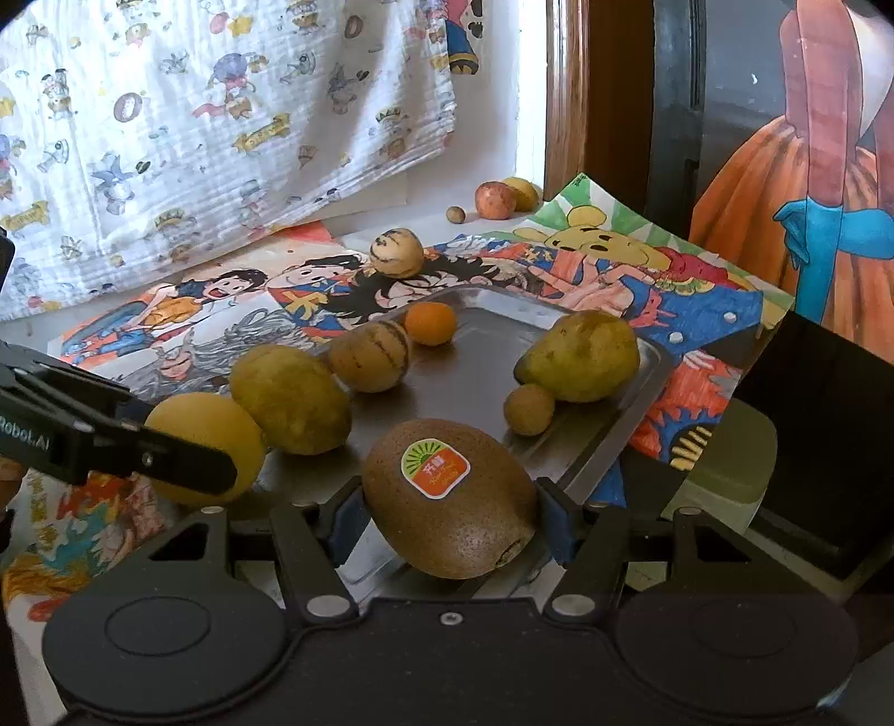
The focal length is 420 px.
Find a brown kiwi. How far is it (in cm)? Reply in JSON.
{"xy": [450, 497], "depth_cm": 11.5}
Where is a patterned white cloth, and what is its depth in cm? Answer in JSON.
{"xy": [196, 123], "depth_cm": 32.6}
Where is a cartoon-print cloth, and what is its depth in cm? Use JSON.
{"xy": [235, 313], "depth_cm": 34.7}
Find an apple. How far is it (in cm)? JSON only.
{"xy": [495, 200], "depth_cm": 57.3}
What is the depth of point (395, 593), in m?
0.150
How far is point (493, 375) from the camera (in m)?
0.272
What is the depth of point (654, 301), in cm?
31.4
